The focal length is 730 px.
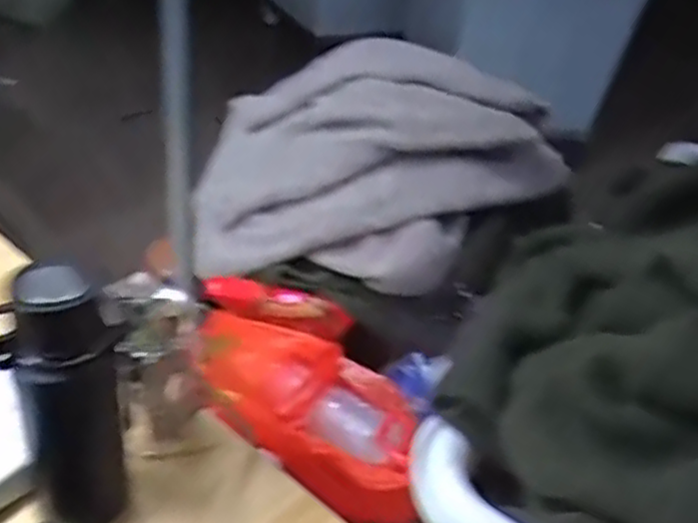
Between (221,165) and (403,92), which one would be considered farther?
(221,165)

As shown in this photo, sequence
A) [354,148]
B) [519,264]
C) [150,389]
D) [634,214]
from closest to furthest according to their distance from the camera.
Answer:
1. [150,389]
2. [634,214]
3. [519,264]
4. [354,148]

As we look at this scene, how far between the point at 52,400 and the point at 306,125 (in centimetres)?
58.3

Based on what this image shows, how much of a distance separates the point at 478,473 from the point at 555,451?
108mm

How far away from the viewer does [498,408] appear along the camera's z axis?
1.815 ft

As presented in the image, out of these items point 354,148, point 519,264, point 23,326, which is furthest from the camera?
point 354,148

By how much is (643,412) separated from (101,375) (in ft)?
1.306

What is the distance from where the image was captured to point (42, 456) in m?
0.588

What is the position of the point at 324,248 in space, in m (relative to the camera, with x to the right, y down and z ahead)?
(-0.033, -0.018, 0.965)

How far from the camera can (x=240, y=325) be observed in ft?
2.978

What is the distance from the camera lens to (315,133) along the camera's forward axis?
1.014m

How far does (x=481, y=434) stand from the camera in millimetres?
569

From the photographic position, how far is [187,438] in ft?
2.301

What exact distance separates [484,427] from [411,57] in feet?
2.016

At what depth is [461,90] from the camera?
3.402 ft

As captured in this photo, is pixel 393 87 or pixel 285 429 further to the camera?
pixel 393 87

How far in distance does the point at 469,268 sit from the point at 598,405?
494 mm

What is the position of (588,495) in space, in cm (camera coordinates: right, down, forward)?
(15.1, 14.7, 46.4)

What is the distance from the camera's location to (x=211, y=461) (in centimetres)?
69.5

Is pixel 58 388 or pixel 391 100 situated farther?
pixel 391 100

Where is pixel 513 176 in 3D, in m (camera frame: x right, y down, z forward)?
(0.228, -0.118, 1.018)

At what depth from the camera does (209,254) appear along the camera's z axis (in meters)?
1.019

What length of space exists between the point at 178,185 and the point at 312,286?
1.183ft
